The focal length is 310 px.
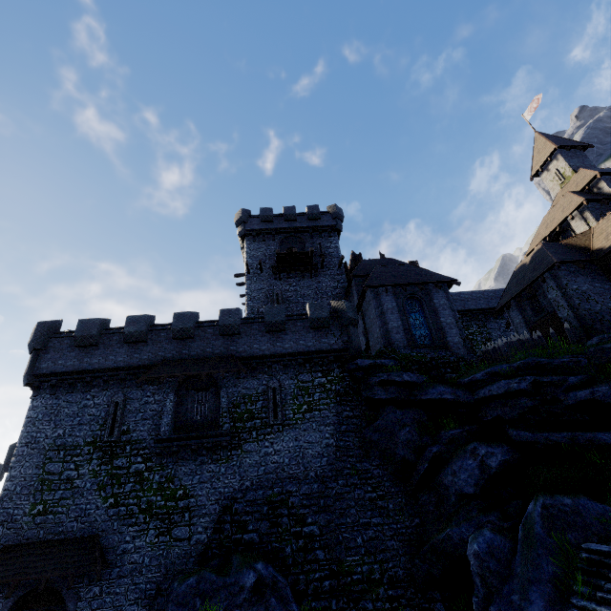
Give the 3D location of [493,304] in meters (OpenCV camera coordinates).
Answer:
(22.47, -0.17, 36.59)

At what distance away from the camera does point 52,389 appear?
18.4 metres

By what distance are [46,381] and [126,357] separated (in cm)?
470

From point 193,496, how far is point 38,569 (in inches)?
274

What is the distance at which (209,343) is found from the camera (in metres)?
19.9

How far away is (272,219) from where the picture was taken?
3247 centimetres

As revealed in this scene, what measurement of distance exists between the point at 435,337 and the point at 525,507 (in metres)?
10.4

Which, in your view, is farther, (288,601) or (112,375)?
(112,375)

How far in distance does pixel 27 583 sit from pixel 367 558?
15.9 meters

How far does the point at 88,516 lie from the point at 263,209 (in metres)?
28.0

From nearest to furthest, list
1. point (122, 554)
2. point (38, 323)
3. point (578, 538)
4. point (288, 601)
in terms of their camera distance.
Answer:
point (578, 538)
point (288, 601)
point (122, 554)
point (38, 323)

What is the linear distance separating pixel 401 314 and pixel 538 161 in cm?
2935

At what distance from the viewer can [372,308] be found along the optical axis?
73.3 ft

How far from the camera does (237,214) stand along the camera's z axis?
33062 mm

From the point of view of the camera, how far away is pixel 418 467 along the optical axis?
1588 centimetres

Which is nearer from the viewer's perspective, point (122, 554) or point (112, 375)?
point (122, 554)

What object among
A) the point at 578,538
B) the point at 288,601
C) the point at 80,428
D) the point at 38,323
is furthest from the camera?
the point at 38,323

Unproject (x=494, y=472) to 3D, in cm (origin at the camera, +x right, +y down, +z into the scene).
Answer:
(834, 737, 1352)

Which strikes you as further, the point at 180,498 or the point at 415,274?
the point at 415,274

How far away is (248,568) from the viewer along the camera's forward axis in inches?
507

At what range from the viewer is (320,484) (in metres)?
16.4

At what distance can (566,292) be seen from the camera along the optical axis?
65.7ft

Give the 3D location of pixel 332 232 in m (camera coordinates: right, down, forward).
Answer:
(2.93, -7.86, 32.88)
